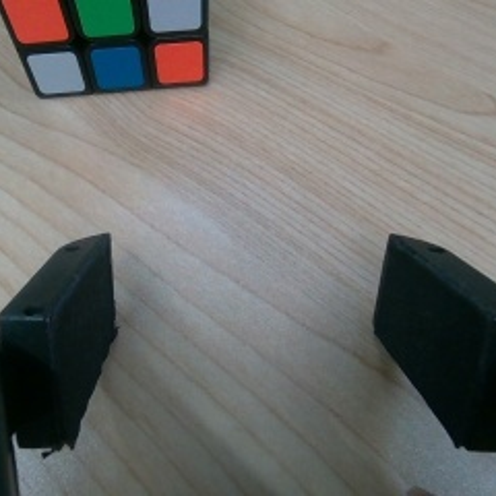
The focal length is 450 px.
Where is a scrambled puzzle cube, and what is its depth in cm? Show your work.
Pixel: (98, 46)
Edge pixels: (17, 48), (207, 48)
Size in the image = 207 - 17 = 190 px
Physical size ≈ 5.4 cm
Depth = focal length * physical size / size in the image = 450 * 5.4 / 190 = 12.8 cm
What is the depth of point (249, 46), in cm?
15.5
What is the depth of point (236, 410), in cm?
9.6
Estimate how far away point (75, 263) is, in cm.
7.4
